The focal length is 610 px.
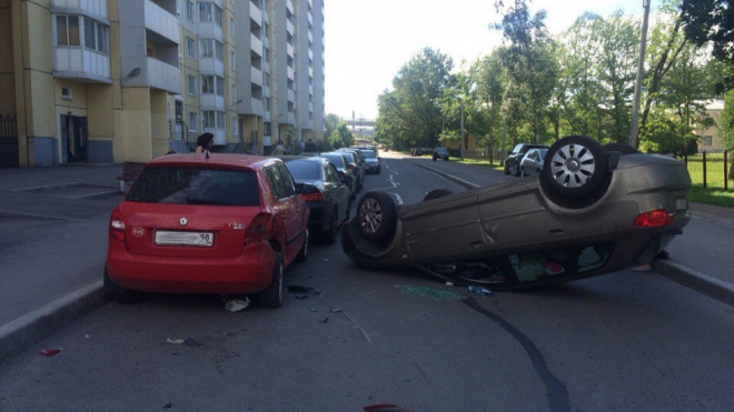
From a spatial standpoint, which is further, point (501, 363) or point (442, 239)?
point (442, 239)

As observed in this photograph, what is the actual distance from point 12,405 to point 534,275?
5.15m

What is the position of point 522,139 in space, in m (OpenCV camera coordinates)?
(19.64, -8.45, 76.62)

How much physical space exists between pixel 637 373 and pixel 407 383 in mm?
1824

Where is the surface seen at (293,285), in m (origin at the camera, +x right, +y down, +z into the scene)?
(-0.89, 0.96, 7.25)

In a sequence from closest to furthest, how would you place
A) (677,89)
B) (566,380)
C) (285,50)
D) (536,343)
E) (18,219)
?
(566,380) < (536,343) < (18,219) < (677,89) < (285,50)

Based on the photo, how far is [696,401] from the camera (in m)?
4.17

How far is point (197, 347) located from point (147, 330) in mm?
721

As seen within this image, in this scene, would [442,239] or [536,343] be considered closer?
[536,343]

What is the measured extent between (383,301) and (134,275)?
2.61 meters

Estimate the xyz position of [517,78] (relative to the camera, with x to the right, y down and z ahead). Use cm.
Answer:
(746, -633, 2995)

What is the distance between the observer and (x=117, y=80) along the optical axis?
2811 centimetres

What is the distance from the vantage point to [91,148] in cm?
2800

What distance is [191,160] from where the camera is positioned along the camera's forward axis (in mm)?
6312

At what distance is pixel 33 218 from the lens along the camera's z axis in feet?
37.9

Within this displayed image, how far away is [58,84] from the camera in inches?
989

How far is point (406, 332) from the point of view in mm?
5582

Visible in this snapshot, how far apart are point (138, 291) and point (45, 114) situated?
20.7 metres

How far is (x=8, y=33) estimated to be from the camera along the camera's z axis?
23234 millimetres

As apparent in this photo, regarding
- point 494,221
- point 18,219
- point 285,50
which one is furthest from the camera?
point 285,50

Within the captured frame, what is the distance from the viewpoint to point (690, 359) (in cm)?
505

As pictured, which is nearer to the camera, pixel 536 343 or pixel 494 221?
pixel 536 343

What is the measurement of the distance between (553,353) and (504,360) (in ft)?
1.63
